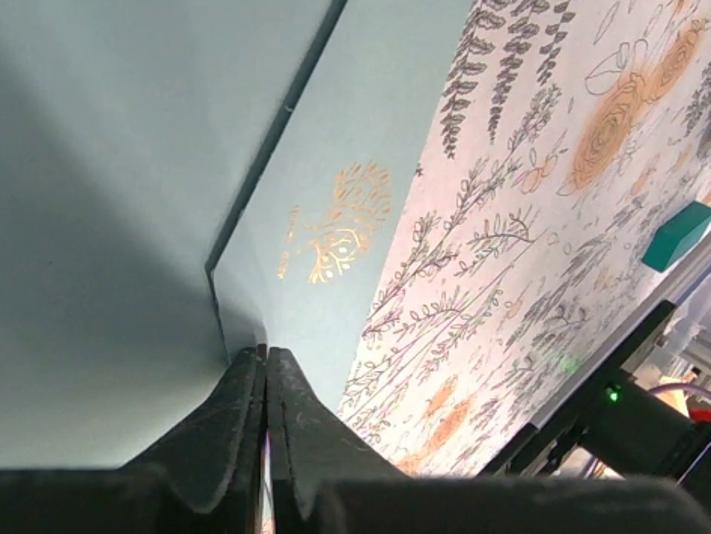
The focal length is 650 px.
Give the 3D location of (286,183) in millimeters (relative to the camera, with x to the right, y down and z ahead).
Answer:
(-14, -16, 126)

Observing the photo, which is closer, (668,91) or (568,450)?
(668,91)

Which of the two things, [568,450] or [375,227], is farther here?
[568,450]

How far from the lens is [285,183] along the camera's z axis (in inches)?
4.95

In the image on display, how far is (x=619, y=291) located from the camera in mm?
410

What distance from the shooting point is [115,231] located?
0.10 m

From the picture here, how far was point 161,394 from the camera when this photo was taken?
0.13 metres

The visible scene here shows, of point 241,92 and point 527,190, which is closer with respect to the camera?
point 241,92

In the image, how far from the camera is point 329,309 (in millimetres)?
164

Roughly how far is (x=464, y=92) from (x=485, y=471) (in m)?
0.32

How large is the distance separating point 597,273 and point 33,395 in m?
0.30

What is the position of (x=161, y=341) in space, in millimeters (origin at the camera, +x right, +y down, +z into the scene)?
(-38, 15, 124)

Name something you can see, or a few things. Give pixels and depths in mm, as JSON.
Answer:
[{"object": "gold emblem", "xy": [333, 227], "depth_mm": 146}]

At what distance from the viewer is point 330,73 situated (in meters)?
0.12

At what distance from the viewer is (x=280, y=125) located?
11.7 cm

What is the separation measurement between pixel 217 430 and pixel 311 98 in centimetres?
6.2

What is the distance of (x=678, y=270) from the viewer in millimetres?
530
